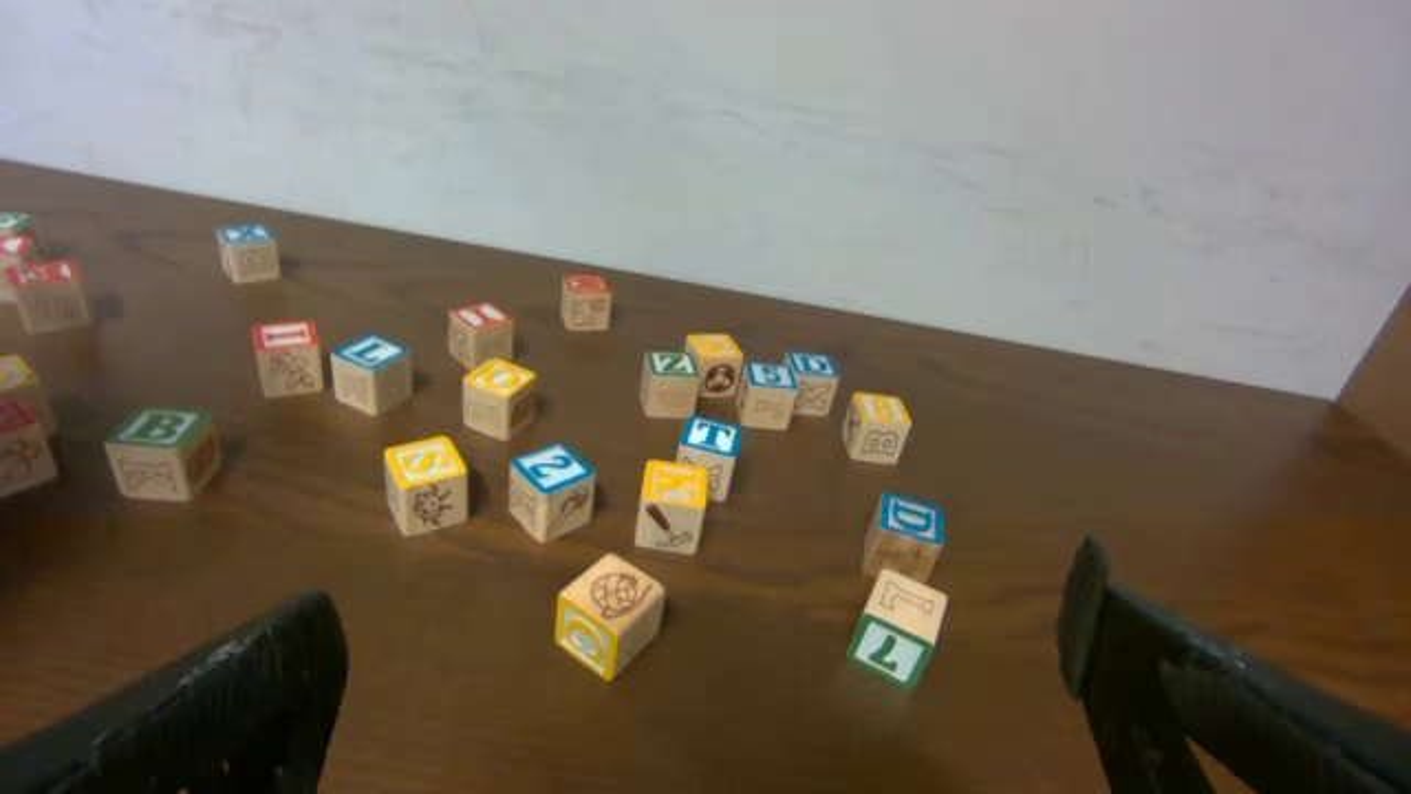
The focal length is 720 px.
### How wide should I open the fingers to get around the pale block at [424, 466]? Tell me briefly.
Approximately 36mm.

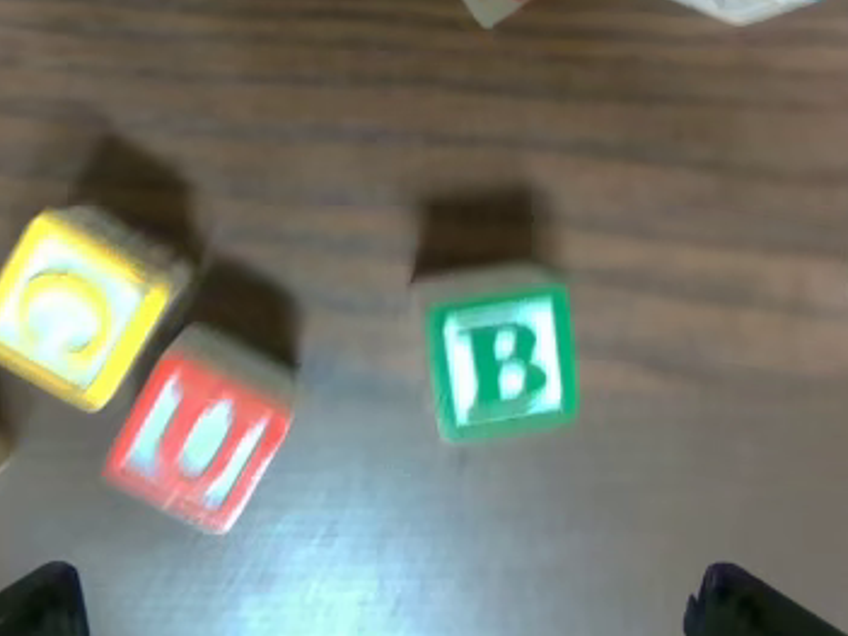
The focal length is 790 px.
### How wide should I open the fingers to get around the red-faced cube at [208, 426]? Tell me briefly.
Approximately 29mm.

